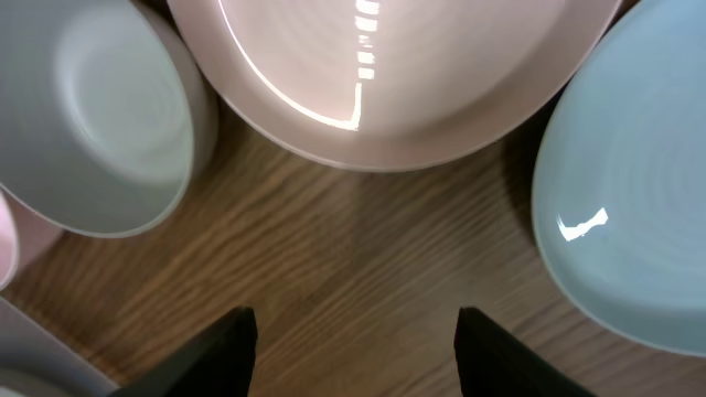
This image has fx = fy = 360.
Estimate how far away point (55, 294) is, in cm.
26.4
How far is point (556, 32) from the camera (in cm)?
15.2
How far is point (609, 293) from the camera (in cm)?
18.8
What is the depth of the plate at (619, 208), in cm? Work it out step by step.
True span: about 14.7 cm
Edge pixels: (619, 23), (619, 332)
Span in the image = 332 - 23 = 309 px
Depth = focal length * true span / span in the image = 360 * 14.7 / 309 = 17.1 cm
